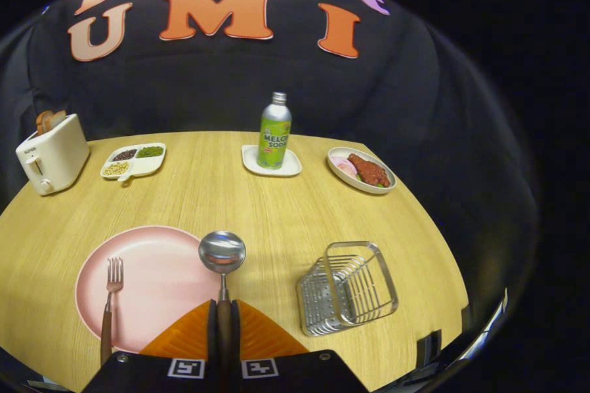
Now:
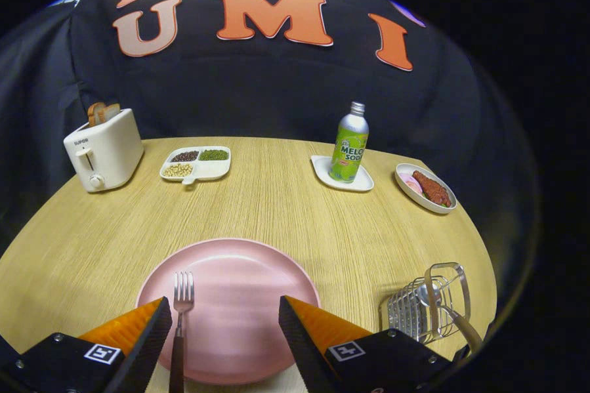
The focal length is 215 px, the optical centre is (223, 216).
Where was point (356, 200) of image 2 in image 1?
[281, 185]
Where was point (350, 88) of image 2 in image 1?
[288, 79]
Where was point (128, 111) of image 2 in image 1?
[74, 117]
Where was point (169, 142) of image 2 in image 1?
[113, 142]
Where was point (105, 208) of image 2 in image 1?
[55, 208]
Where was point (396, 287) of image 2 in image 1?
[318, 265]
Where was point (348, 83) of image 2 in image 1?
[286, 74]
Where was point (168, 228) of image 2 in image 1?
[105, 221]
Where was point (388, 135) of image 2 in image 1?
[330, 121]
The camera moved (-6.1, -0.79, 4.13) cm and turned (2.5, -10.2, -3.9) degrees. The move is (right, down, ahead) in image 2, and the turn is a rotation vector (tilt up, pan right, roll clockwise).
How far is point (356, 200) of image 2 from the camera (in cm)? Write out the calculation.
In image 1: (281, 185)
Lens distortion: too large to triangulate
Estimated depth ≈ 36.3 cm
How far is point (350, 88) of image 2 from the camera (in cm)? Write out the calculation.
In image 1: (288, 79)
Lens distortion: too large to triangulate
Estimated depth ≈ 45.9 cm
